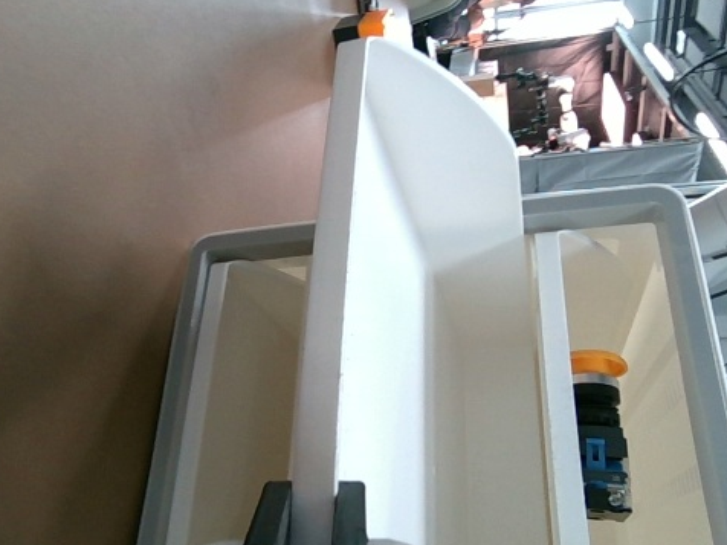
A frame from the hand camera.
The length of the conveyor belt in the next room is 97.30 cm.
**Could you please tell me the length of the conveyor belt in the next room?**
97.30 cm

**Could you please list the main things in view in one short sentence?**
There are white bins, a grey container, an orange-capped push button, dark gripper fingertips and a brown surface.

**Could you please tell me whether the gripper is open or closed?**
Closed on the white bin's edge

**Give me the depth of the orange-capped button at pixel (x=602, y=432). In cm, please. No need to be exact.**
28 cm

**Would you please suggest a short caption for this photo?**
Gripper holding a white bin

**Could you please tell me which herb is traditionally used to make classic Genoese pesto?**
Basil

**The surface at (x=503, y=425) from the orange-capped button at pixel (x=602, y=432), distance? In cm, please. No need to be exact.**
5 cm

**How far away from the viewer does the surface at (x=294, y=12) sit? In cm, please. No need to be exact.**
61 cm

